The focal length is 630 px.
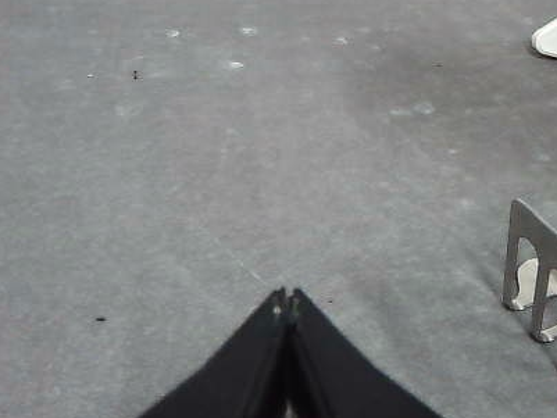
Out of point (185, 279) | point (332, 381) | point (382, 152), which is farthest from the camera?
point (382, 152)

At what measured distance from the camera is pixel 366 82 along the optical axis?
0.460 meters

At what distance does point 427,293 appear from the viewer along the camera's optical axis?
287mm

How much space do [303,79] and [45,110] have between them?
0.591 ft

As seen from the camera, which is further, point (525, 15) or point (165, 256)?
point (525, 15)

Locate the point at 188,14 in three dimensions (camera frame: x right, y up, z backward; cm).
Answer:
(-8.2, 17.6, -56.6)

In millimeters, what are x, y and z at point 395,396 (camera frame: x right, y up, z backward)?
(16, -26, -87)

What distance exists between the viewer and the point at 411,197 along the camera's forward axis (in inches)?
13.58

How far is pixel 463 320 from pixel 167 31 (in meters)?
0.369

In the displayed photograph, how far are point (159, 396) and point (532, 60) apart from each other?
39.9cm

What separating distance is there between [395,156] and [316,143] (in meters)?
0.049

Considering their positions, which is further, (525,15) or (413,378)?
(525,15)

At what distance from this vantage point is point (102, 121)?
407 mm

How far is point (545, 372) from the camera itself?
25.3 cm

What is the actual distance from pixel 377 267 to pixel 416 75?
0.722ft

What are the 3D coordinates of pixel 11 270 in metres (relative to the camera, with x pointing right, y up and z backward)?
(-0.124, -0.028, -0.297)

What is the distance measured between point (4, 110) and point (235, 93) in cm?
15.3

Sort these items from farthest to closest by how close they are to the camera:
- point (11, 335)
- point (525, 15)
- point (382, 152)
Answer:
point (525, 15) → point (382, 152) → point (11, 335)

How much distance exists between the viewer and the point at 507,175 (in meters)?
0.364

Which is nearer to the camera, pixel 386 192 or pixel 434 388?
pixel 434 388

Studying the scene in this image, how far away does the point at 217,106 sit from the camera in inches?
16.77

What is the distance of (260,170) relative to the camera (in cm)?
36.4

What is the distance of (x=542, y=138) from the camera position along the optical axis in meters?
0.399
